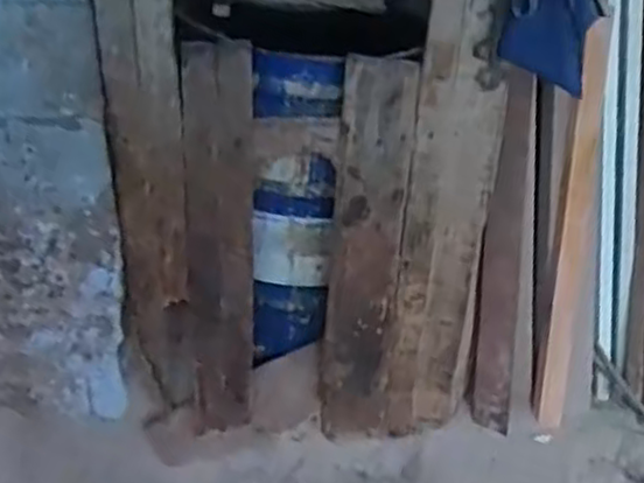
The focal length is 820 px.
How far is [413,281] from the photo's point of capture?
65.79 inches

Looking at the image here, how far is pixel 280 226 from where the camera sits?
5.331 feet

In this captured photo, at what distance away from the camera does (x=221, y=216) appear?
151.5 cm

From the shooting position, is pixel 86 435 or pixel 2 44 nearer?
pixel 2 44

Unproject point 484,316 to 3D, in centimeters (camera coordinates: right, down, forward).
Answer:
(37.3, 17.2, 189.1)

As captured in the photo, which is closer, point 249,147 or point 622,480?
point 249,147

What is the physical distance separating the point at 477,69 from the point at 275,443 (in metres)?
0.943

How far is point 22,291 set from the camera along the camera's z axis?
1.597 m

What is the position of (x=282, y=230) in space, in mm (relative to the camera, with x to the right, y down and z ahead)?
(-78, -22, 1632)

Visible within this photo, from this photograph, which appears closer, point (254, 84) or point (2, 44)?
point (2, 44)

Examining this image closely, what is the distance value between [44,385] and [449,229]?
0.924m

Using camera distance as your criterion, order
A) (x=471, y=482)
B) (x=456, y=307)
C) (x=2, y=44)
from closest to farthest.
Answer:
(x=2, y=44)
(x=456, y=307)
(x=471, y=482)

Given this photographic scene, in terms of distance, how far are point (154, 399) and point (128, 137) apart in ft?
2.187

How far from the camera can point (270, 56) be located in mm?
1362

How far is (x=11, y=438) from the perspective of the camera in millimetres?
1770

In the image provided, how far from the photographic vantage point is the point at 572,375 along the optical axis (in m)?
1.991

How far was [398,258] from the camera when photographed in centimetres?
162.4

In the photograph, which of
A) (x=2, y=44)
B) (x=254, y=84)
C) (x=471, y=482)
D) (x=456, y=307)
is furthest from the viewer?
(x=471, y=482)

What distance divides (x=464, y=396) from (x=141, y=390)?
74.6 centimetres

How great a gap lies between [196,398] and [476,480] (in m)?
0.686

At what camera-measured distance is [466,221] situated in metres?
1.603

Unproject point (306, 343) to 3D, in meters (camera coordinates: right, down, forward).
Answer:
(-0.035, 0.224, 1.803)

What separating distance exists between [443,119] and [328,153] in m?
0.213
